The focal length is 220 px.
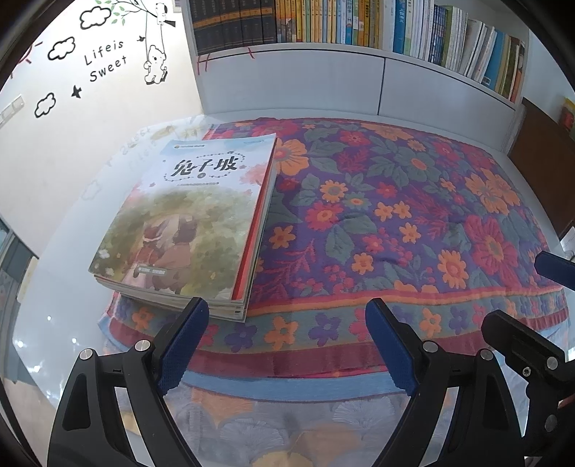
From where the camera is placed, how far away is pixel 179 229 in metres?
0.183

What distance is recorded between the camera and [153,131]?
0.538 meters

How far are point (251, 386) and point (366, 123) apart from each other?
20.67 inches

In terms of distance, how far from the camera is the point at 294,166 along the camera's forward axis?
32.8cm

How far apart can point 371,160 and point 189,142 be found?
0.944ft

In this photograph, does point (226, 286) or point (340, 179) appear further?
point (340, 179)

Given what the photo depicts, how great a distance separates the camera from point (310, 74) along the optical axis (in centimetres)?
44.8

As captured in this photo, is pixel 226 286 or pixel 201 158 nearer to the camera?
pixel 226 286

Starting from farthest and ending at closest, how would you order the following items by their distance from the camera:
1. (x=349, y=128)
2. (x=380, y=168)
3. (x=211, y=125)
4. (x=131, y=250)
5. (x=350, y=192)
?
(x=211, y=125), (x=349, y=128), (x=380, y=168), (x=350, y=192), (x=131, y=250)

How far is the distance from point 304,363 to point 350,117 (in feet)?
1.705

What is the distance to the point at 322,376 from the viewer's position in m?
0.155

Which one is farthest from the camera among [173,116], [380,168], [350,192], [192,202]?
[173,116]

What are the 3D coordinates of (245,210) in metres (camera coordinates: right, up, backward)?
(-0.036, 0.020, -0.190)

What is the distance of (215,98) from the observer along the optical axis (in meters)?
0.519

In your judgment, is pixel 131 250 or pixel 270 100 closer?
pixel 131 250

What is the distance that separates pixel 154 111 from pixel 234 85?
1.620 meters

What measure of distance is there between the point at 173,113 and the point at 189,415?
238.2 centimetres

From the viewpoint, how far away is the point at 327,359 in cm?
16.3

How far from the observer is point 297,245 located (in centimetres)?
23.7

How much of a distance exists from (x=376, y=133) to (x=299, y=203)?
0.900ft

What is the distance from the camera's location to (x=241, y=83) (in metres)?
0.481

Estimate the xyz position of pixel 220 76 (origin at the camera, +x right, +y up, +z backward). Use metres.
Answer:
(-0.177, 0.418, -0.464)

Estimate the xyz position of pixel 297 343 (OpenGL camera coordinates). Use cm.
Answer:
(0.8, -9.4, -17.3)
